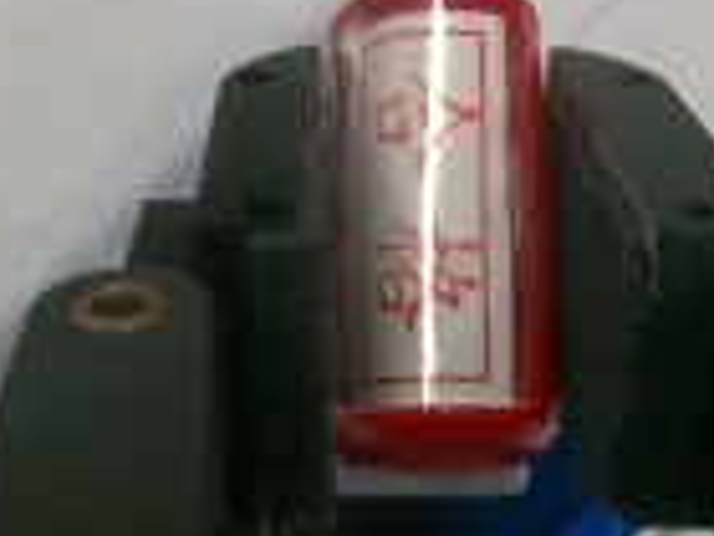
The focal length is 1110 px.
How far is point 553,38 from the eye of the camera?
20.4 cm

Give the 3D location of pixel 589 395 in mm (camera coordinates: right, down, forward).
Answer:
(20, 11, 96)

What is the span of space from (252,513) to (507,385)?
2.7cm

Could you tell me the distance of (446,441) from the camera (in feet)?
0.335

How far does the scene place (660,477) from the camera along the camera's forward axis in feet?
0.295

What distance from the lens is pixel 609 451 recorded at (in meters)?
0.091

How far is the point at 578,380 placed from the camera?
10.0 centimetres

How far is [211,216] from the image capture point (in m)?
0.086

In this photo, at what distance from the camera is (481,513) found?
0.530ft

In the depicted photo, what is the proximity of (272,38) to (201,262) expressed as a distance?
127 mm

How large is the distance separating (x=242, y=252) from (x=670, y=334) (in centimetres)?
3.3

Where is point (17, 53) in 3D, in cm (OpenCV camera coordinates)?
(-6.3, -4.0, 20.5)

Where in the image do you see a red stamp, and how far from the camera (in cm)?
(441, 216), 10.3 cm

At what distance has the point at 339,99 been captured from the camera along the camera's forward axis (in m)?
0.109
